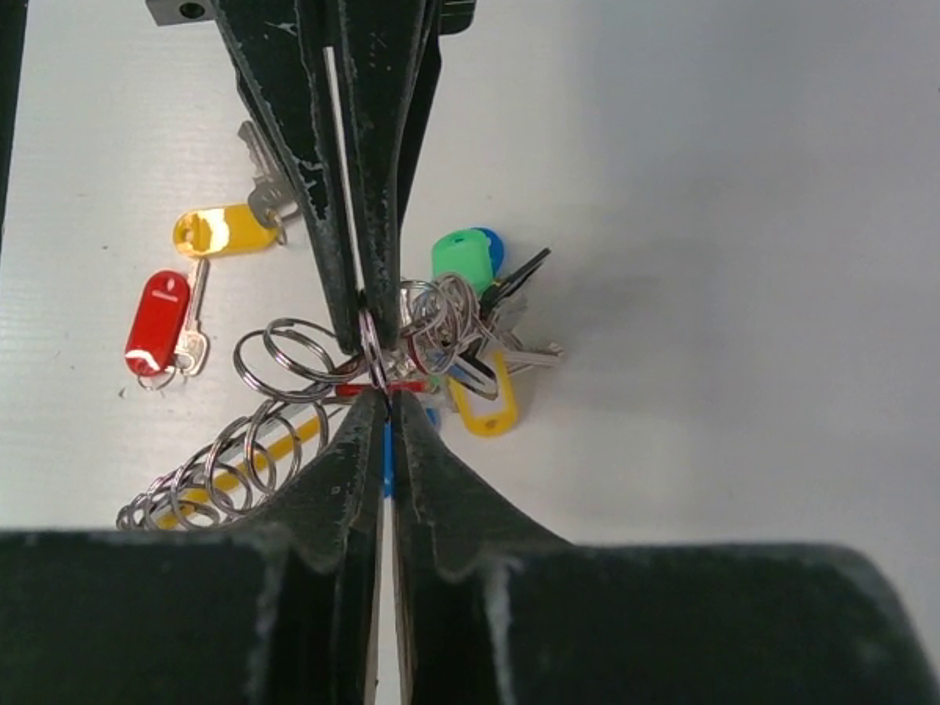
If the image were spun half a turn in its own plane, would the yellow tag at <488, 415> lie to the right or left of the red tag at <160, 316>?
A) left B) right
A)
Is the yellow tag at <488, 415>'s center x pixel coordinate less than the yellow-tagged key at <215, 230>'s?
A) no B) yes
A)
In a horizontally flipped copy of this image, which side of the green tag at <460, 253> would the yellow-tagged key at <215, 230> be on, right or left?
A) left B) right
B)
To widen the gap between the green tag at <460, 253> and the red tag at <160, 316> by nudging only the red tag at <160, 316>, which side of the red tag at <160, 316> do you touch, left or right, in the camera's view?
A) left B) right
B)
